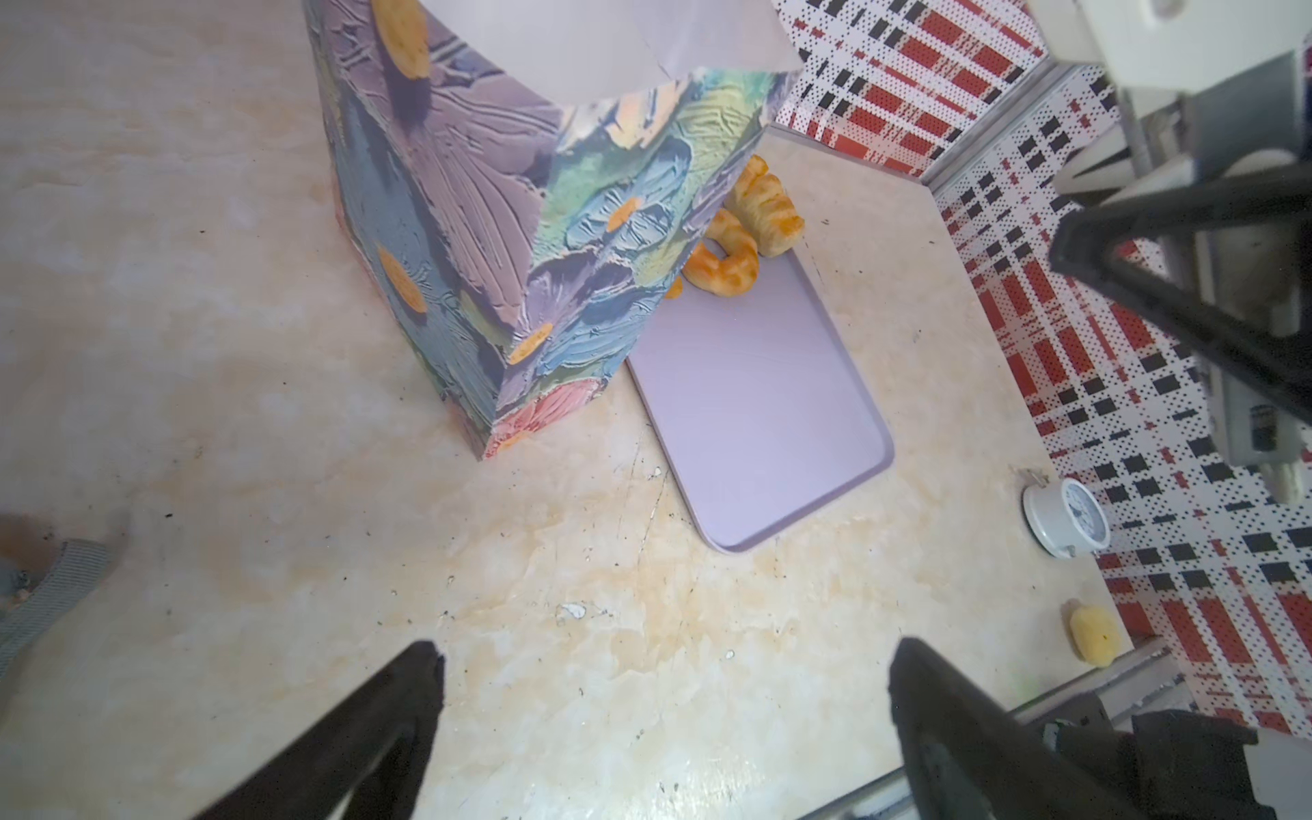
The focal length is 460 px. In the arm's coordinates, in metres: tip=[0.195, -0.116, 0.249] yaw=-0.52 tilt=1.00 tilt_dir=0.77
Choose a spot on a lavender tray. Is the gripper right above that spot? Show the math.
Lavender tray: pixel (767, 422)
Going straight down, the gripper lands at: (512, 665)
Gap right in the picture ≈ 0.214 m
Gap up in the picture ≈ 0.193 m
Picture right, in the arm's axes = (cos(yaw), sin(yaw)) = (cos(-0.52), sin(-0.52)) = (0.868, -0.497)
Picture up, in the arm's axes = (-sin(yaw), cos(yaw)) = (0.497, 0.868)
Move = gap right × picture right + gap up × picture up = 0.214 × (0.868, -0.497) + 0.193 × (0.497, 0.868) = (0.282, 0.061) m
Goal = tip + move = (0.195, -0.116) + (0.282, 0.061) = (0.477, -0.055) m
Length of the move = √(0.282² + 0.061²) = 0.289 m
Lined up (within 0.02 m)? 0.289 ≥ 0.02, so no
